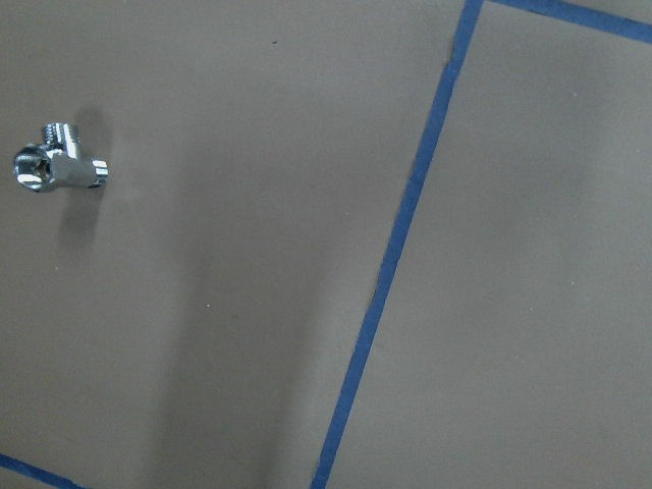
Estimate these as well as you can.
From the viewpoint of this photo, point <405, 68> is 29.0 cm away.
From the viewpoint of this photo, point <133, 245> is 32.1 cm away.
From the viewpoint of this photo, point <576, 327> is 29.5 cm away.
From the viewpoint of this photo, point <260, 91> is 30.1 cm away.
